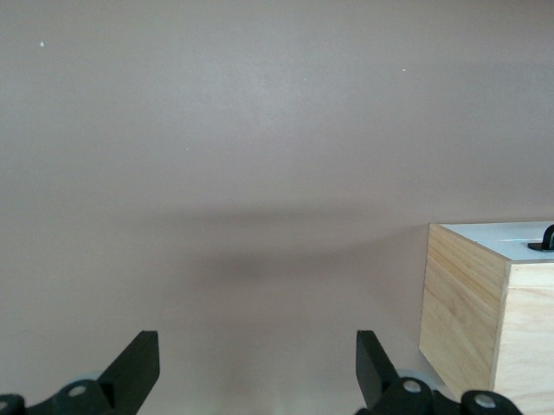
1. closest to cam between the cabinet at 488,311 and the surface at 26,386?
The cabinet at 488,311.
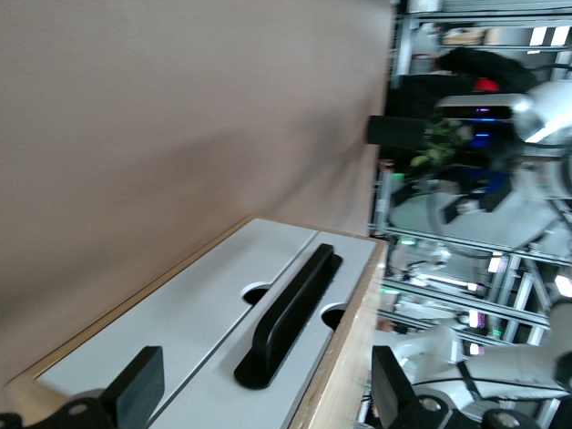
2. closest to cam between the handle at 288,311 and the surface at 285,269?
The handle at 288,311.
